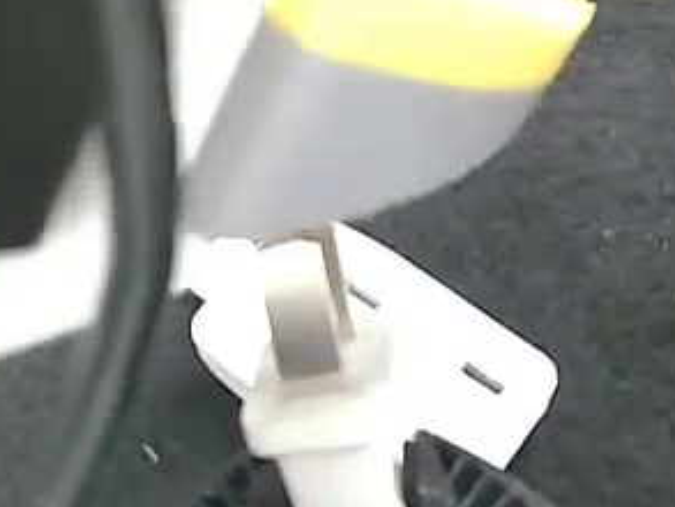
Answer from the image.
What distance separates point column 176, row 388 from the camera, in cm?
16.9 cm
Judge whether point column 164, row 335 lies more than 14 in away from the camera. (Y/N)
N
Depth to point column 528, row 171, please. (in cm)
18.3 cm
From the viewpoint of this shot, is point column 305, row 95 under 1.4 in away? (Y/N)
N
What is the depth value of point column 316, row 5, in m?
0.076 m
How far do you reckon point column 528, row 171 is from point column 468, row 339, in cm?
4.4 cm
